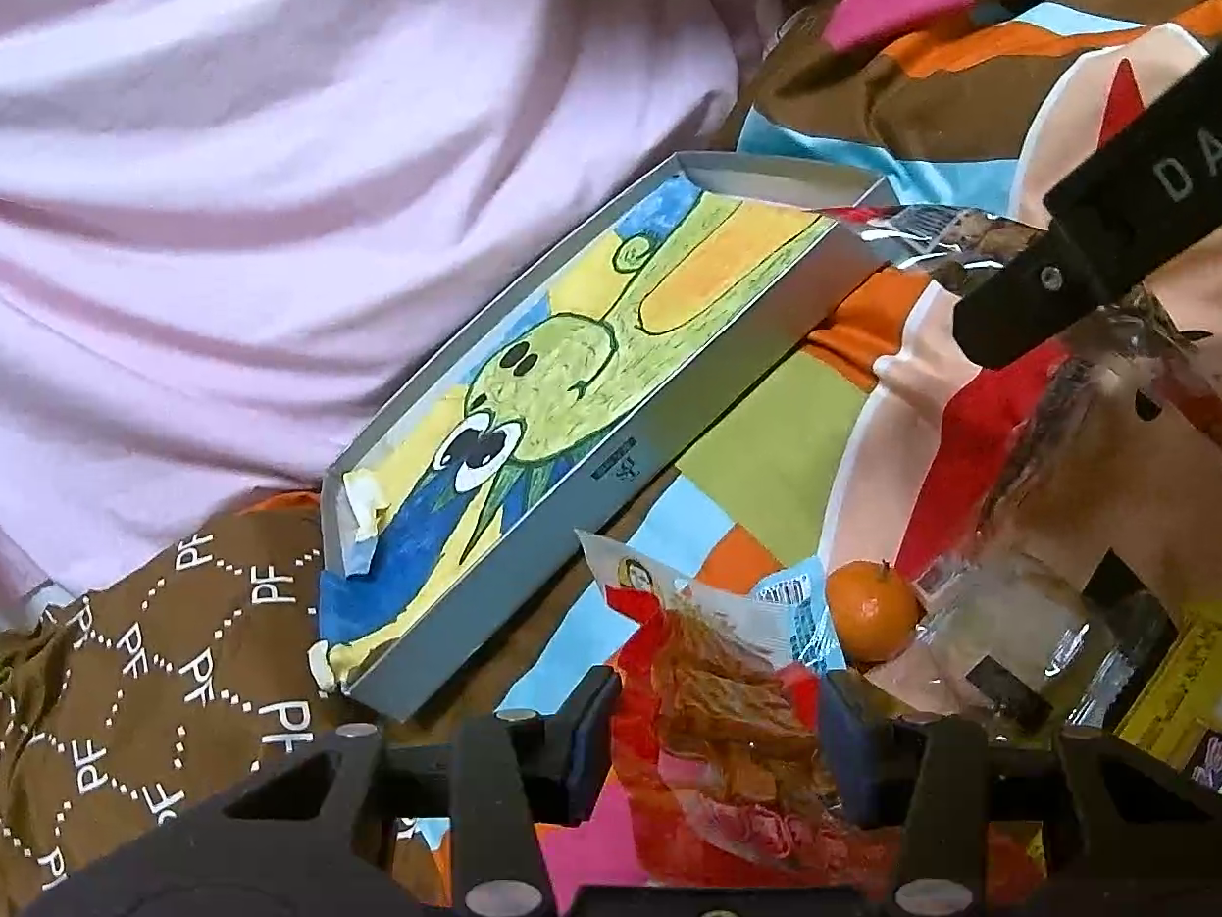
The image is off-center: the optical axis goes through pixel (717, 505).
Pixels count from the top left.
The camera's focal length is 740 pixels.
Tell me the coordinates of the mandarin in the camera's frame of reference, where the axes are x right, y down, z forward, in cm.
(5.0, 3.2, 23.8)
